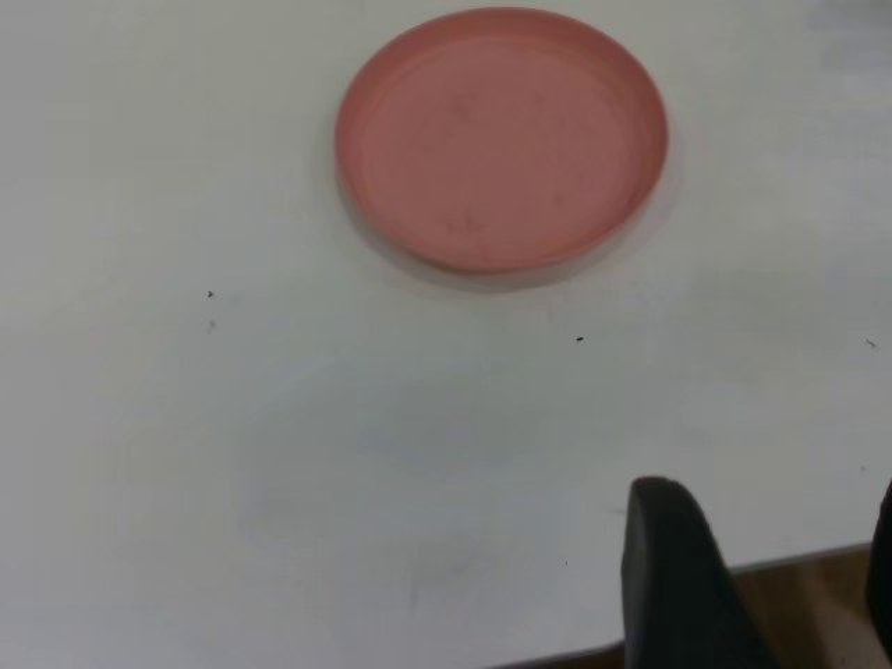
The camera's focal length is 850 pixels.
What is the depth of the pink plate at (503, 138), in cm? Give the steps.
Real size ≈ 19.6 cm
Opposite edges: (336, 140), (666, 140)
Size in pixels = 666 - 336 = 330 px
Distance from the camera = focal length · real size / size in pixels = 850 · 19.6 / 330 = 50.5 cm
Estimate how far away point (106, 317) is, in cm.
48.8
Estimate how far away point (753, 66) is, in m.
0.544
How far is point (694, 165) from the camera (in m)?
0.514
